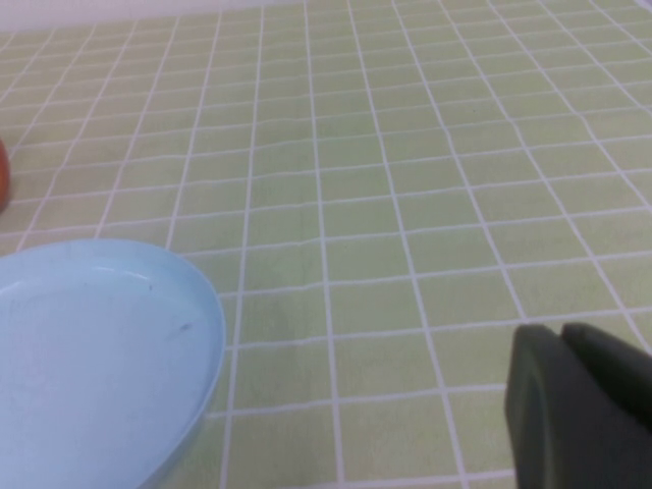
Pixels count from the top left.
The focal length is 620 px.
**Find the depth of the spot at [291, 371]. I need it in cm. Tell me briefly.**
29.7 centimetres from the camera.

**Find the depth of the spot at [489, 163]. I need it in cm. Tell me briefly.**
42.0 centimetres from the camera.

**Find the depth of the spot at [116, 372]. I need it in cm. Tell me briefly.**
30.5 centimetres from the camera.

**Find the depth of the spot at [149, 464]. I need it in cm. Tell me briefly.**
26.5 centimetres from the camera.

